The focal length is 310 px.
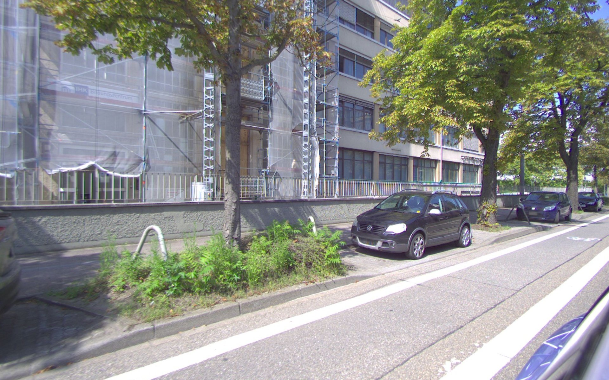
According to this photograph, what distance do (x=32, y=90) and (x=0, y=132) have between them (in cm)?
152

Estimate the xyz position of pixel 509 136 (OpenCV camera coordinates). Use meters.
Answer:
(13.43, -3.12, 20.23)

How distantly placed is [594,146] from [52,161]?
3645 cm

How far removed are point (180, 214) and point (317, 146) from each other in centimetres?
1038

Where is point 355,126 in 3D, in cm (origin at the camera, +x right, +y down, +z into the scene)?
(468, -492, 2671)

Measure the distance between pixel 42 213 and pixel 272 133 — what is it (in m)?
11.9

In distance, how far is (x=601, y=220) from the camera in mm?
15611

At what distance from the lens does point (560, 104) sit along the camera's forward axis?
1957 cm

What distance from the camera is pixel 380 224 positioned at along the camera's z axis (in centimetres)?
712

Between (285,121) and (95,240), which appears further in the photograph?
(285,121)

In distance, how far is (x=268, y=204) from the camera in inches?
398

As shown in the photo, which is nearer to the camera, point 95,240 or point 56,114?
point 95,240

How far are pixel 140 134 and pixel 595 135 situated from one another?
34.2 meters

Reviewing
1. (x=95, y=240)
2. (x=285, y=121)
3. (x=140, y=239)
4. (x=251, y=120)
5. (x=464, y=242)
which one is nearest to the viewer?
(x=95, y=240)

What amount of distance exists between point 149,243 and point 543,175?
62.8 meters

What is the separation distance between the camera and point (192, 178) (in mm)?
8660

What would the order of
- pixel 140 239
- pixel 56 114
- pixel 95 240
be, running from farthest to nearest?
pixel 56 114, pixel 140 239, pixel 95 240

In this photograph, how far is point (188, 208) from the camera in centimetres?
847

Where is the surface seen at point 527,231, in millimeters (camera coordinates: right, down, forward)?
(8188, 1559, 11340)

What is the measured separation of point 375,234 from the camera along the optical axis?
7.12m

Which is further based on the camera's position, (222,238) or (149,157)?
(149,157)

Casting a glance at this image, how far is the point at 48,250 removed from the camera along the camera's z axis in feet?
21.7

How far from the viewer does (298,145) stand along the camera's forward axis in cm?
1728
